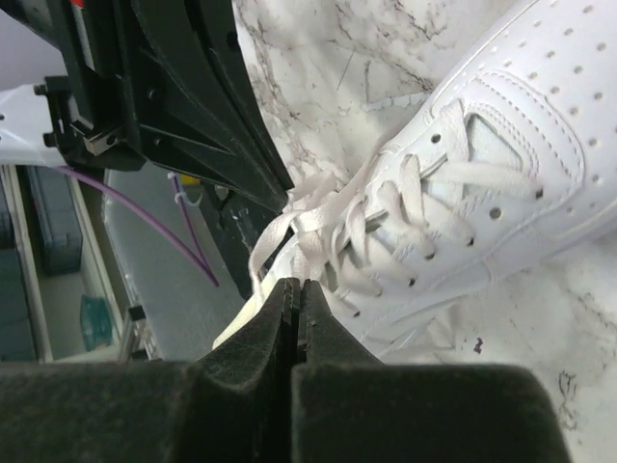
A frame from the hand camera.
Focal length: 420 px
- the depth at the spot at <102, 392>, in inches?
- ~1.3 in
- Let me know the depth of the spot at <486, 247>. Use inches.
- ~5.7 in
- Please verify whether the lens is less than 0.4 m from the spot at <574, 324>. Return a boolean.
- True
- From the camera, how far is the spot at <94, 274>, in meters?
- ~2.175 m
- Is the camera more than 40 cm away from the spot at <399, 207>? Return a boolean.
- False
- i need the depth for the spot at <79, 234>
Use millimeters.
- ~2231 mm
